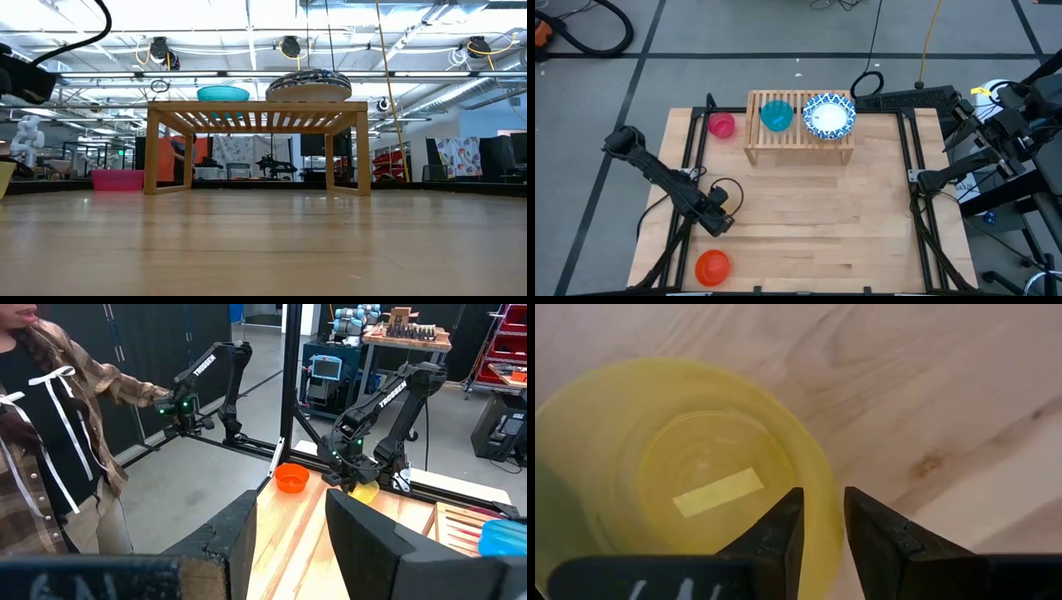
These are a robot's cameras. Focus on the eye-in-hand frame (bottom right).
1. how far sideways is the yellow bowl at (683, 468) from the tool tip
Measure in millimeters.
72 millimeters to the left
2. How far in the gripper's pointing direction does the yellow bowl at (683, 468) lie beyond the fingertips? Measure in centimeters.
roughly 3.3 centimeters
